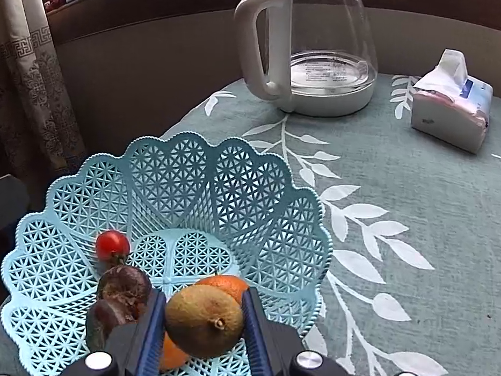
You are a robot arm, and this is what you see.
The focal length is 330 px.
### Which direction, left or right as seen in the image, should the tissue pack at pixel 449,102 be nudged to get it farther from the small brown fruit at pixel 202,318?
right

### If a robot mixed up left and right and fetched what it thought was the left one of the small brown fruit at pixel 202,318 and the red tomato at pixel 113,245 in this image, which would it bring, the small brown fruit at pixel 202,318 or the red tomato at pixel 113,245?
the small brown fruit

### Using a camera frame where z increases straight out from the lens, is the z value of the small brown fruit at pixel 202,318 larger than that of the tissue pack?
no

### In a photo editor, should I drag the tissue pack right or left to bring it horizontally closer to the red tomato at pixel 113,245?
left

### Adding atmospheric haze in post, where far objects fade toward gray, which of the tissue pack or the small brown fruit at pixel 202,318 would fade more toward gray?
the tissue pack

